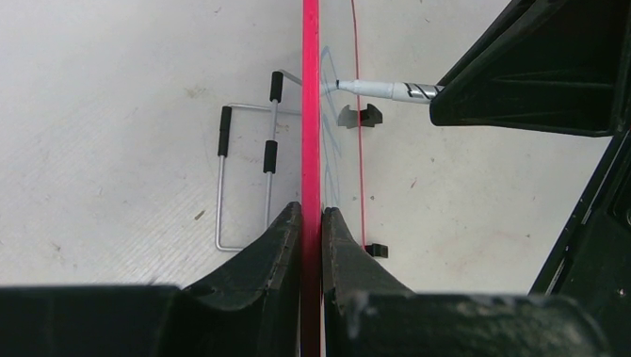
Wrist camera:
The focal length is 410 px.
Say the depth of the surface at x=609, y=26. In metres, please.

0.148 meters

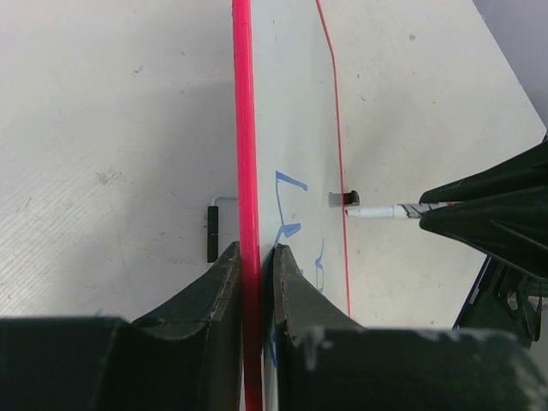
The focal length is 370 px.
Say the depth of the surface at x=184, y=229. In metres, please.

0.342 meters

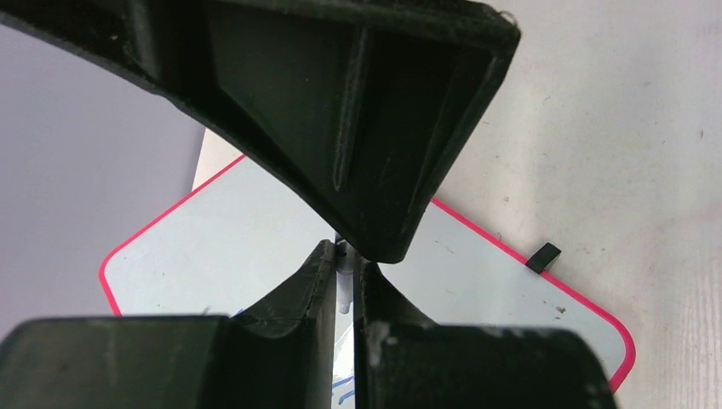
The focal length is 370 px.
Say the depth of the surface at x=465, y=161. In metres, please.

0.378 meters

